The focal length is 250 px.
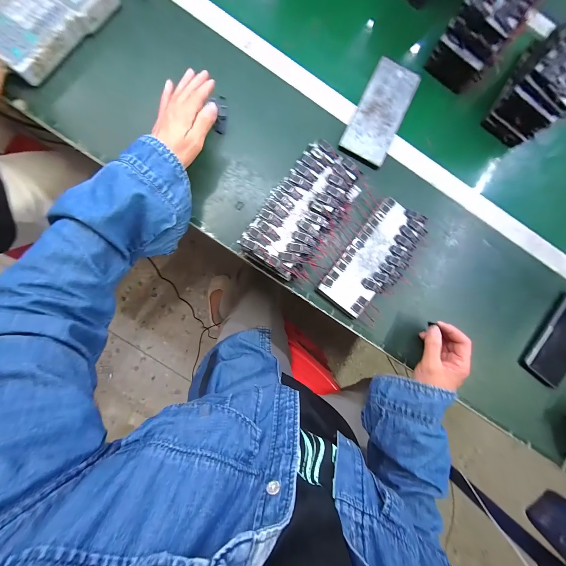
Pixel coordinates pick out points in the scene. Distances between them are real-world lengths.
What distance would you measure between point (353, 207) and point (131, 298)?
0.989 metres

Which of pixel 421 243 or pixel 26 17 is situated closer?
pixel 26 17

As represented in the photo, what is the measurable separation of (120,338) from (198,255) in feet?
1.555

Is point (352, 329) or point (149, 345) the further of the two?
point (149, 345)

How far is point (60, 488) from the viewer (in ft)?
0.542

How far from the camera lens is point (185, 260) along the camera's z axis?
1.089 metres

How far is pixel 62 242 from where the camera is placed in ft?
0.881

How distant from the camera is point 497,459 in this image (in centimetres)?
106.4

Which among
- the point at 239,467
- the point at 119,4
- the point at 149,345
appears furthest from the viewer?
the point at 149,345

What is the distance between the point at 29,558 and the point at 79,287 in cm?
22.7

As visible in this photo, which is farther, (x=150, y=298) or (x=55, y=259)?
(x=150, y=298)

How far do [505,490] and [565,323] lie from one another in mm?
1104

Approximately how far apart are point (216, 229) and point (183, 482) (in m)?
0.323

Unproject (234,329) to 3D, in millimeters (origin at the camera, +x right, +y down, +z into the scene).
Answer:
(-121, 117, 612)

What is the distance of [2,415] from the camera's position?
0.177m

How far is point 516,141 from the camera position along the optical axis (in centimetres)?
45.3

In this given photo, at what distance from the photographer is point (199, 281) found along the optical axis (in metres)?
1.078

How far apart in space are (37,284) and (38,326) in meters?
0.045

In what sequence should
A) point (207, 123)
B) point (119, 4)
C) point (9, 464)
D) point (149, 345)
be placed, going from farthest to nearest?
point (149, 345)
point (119, 4)
point (207, 123)
point (9, 464)

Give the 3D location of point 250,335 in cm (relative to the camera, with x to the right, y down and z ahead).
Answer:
(-7.5, 12.0, 56.1)

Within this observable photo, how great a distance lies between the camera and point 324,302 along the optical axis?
40.7 cm

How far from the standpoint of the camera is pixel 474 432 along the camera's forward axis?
1.129 m

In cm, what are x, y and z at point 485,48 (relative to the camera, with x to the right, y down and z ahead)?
(31.8, -36.8, 38.6)
